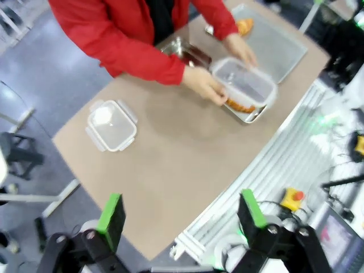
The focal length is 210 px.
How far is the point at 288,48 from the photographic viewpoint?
2.636 feet

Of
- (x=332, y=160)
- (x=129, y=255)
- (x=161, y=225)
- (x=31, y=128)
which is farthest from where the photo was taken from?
(x=31, y=128)

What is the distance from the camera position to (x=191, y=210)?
0.65 meters

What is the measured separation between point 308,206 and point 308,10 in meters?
2.73

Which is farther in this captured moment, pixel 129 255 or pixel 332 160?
pixel 129 255

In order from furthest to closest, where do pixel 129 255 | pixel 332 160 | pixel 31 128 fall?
1. pixel 31 128
2. pixel 129 255
3. pixel 332 160

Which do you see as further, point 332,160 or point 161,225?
point 332,160

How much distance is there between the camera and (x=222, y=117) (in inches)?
28.50

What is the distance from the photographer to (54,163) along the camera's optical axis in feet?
5.29

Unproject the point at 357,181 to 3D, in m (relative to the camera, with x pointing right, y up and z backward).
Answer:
(0.593, -0.140, -0.503)

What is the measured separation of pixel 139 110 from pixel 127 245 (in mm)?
1162

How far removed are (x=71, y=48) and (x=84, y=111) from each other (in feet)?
5.71

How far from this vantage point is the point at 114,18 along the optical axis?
0.57 m

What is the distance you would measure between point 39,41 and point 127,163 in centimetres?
257.0

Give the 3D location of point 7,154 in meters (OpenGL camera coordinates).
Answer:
(-1.345, -0.119, -1.181)

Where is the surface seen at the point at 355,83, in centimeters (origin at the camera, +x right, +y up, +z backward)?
(72.4, 23.5, -61.7)

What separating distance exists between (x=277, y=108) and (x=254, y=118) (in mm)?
146

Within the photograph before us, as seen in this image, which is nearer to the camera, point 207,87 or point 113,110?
point 207,87

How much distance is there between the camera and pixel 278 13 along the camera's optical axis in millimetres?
2038

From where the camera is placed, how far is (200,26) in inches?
33.26

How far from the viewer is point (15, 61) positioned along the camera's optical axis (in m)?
1.97

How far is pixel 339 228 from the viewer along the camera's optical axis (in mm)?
659

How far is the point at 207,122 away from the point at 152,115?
199 mm
